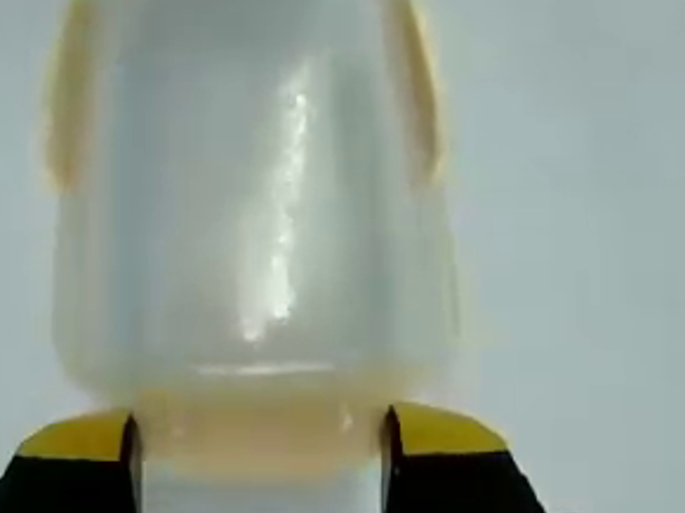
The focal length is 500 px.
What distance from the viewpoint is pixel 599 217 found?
9.85 inches

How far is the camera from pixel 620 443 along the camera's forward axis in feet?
0.73

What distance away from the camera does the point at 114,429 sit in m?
0.09

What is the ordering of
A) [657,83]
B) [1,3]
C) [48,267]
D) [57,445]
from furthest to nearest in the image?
[657,83]
[1,3]
[48,267]
[57,445]

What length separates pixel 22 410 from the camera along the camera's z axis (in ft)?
0.57

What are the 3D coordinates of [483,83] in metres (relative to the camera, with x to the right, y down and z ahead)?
(0.080, -0.091, 0.255)

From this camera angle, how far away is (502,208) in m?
0.24

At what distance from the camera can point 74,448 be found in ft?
0.27

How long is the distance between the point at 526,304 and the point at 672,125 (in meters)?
0.18

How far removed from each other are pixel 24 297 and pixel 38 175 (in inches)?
2.30

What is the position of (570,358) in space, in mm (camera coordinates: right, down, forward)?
(115, 54, 228)

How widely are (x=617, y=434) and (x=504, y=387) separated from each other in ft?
0.27

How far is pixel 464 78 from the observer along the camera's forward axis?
25.3cm

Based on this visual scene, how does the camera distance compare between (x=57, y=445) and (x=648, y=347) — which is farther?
(x=648, y=347)

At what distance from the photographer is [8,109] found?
0.659 feet

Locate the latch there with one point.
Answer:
[260, 438]

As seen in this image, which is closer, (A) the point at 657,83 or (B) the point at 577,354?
(B) the point at 577,354

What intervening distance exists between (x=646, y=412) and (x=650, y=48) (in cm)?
25.2
